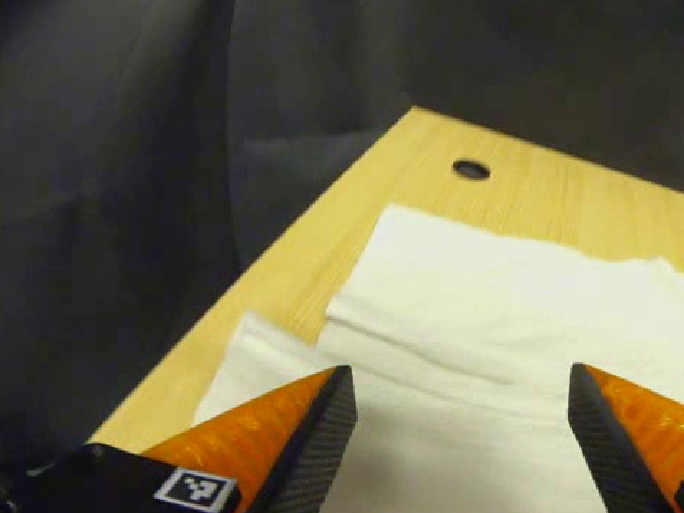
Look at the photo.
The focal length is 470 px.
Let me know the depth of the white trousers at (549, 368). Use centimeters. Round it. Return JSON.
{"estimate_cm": 39}
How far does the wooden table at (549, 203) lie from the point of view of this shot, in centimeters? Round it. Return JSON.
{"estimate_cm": 61}
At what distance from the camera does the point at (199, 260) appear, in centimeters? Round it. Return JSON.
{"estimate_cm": 88}
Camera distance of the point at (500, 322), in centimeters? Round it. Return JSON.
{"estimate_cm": 43}
